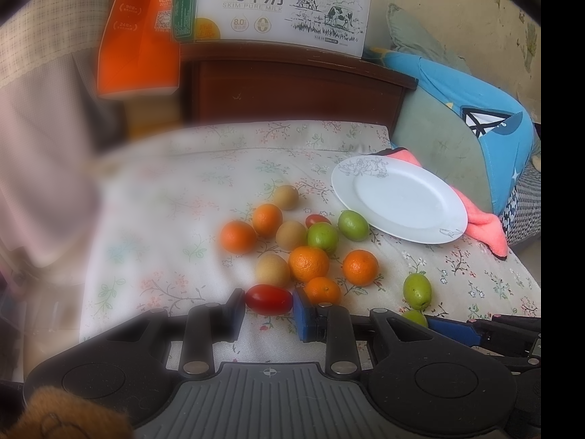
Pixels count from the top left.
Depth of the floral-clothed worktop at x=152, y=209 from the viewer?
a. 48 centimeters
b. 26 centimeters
b. 26 centimeters
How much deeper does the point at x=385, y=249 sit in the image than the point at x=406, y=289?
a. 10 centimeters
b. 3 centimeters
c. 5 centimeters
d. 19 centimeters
c. 5 centimeters
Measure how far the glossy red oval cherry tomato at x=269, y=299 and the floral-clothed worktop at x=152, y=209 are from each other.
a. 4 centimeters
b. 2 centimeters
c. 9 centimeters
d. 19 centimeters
d. 19 centimeters
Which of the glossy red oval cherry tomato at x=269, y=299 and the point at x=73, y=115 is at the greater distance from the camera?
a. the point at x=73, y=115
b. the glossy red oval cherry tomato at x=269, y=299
a. the point at x=73, y=115
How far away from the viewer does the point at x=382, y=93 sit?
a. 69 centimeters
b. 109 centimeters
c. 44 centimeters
c. 44 centimeters
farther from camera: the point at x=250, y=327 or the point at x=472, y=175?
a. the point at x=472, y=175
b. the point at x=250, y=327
a. the point at x=472, y=175
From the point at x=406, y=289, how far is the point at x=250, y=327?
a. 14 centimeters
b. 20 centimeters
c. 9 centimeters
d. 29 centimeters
a. 14 centimeters
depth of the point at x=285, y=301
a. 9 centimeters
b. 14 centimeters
b. 14 centimeters
